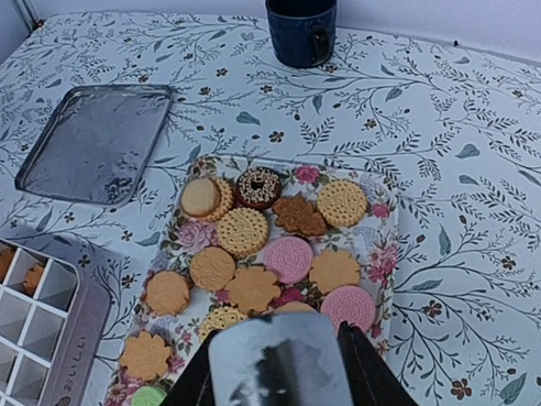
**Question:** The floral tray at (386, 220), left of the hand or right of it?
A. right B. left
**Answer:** A.

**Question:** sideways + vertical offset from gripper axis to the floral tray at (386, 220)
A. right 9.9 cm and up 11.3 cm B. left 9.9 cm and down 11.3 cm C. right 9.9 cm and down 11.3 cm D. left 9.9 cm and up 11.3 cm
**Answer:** C.

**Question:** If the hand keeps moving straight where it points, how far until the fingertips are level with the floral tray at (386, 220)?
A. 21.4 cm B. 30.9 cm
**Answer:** A.

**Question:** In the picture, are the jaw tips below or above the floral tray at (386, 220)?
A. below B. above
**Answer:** A.

